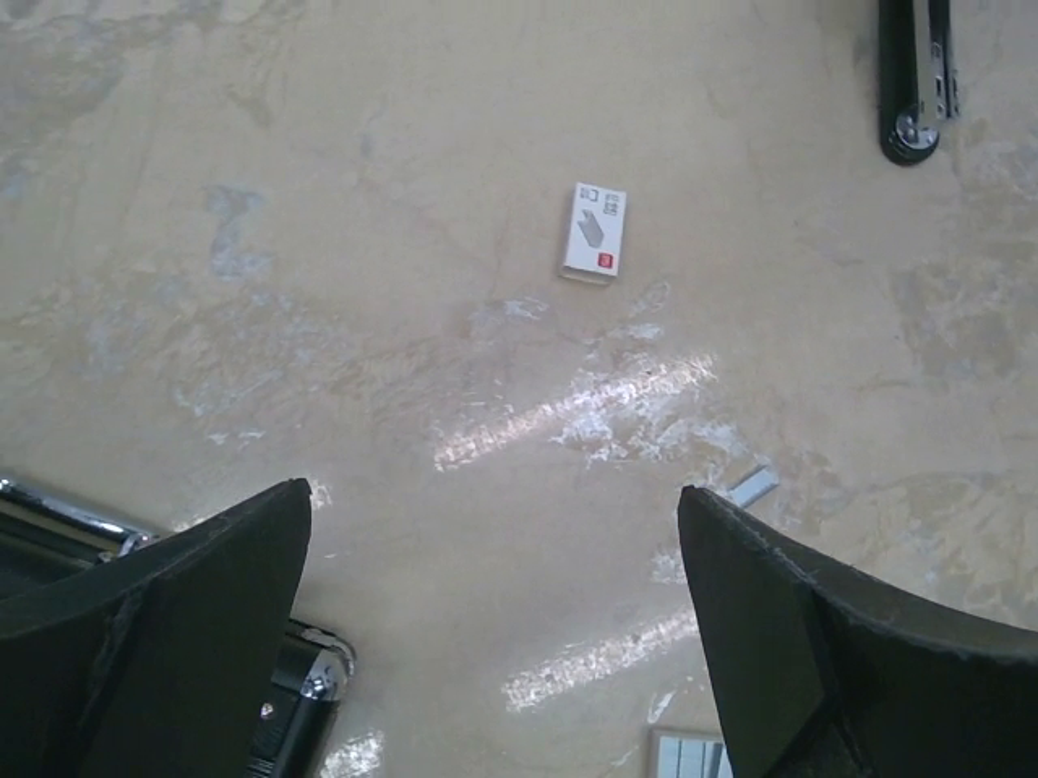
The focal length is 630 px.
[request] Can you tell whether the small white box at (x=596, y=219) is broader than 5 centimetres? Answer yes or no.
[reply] no
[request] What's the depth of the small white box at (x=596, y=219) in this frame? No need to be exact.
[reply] ~0.36 metres
